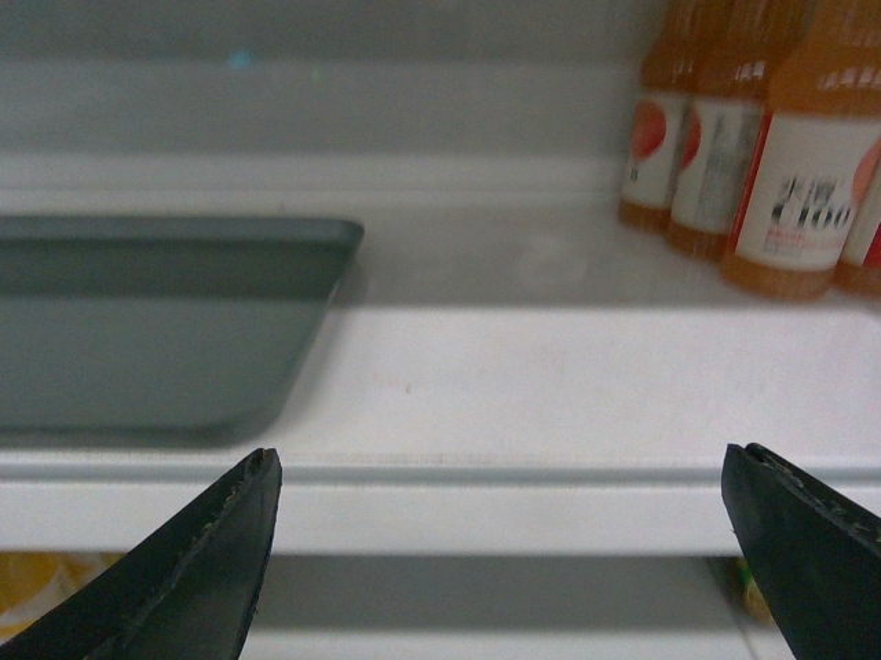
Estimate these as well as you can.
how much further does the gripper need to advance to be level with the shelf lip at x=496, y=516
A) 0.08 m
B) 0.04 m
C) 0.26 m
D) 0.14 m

A

